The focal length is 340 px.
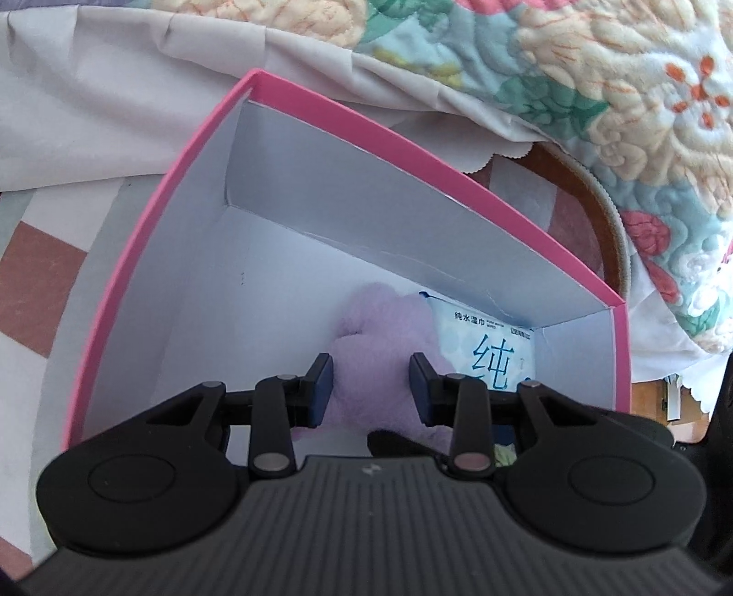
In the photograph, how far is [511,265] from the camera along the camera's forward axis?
0.198 metres

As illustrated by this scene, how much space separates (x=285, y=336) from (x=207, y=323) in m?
0.047

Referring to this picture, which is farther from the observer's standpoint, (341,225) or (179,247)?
(341,225)

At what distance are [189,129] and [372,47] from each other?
0.364 feet

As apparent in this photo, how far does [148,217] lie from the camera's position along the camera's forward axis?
3.18 inches

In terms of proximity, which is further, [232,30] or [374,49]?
[374,49]

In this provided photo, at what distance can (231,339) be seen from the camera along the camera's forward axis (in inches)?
7.11

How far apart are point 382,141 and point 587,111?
110 mm

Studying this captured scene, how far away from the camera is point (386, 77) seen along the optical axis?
6.30 inches

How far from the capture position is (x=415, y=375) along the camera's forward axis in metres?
0.133

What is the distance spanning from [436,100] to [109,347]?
0.194 meters

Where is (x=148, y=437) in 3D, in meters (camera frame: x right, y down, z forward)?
(-0.049, 0.035, 0.059)

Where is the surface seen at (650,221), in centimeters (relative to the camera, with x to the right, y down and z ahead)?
(18.8, -4.0, 16.7)

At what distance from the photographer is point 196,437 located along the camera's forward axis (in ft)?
0.208

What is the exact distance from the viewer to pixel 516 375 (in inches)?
9.58

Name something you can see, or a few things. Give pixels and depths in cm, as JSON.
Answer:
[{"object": "pink-rimmed cardboard box", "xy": [428, 169], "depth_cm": 14.7}]

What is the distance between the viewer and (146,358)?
4.79 inches

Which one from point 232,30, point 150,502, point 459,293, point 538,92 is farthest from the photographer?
point 459,293
